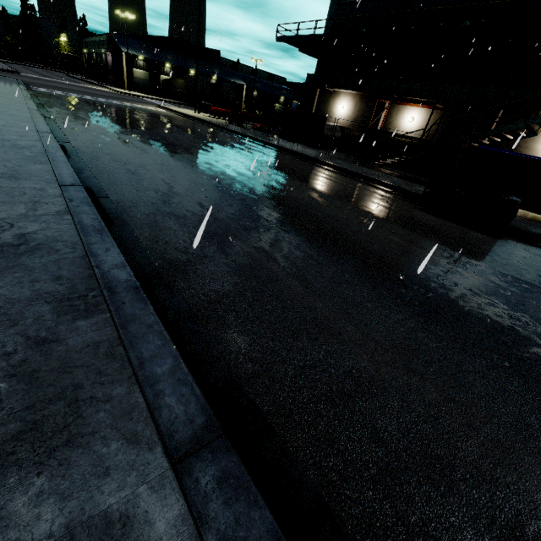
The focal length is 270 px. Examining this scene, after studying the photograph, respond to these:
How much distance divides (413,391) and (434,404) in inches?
7.6

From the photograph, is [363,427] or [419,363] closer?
[363,427]

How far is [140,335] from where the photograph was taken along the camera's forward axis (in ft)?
7.22

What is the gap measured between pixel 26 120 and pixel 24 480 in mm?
11744

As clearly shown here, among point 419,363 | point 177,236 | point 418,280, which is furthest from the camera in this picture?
point 418,280

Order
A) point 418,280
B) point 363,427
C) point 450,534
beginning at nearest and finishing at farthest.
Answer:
point 450,534 → point 363,427 → point 418,280

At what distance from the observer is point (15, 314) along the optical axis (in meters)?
2.17

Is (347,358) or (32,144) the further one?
(32,144)

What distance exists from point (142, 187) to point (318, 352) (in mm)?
5545

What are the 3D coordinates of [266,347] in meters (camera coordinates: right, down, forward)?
(-0.04, 0.77, 2.74)

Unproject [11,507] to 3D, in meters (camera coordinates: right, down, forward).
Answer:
(-1.19, 1.09, 1.25)

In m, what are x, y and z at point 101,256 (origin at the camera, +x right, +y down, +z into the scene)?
(-1.90, -0.16, 3.04)

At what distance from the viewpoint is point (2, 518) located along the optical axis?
1211 mm

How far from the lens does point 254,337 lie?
2.82m

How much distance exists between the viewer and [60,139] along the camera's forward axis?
8.28m

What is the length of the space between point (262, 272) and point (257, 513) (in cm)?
286

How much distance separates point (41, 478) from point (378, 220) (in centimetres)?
785

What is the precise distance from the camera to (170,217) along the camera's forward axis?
5031 mm

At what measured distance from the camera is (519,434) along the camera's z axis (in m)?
2.42

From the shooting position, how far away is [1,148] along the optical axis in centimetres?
581

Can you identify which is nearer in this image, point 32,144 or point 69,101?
point 32,144

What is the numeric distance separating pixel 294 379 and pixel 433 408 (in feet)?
4.27

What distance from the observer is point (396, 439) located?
84.9 inches
